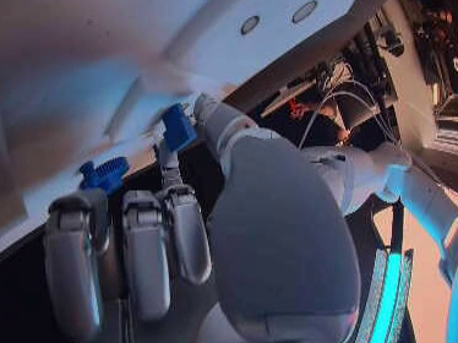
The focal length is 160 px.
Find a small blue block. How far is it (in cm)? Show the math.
Pixel: (180, 132)
Endpoints: (165, 134), (189, 120)
Span in the image = sqrt((189 - 165)**2 + (134 - 120)**2) = 28 px
Physical span ~ 2.2 cm
Distance from the camera = focal length * physical span / span in the image = 160 * 2.2 / 28 = 12.6 cm
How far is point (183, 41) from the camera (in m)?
0.07
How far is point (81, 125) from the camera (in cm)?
7.5
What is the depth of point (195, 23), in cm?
6.3
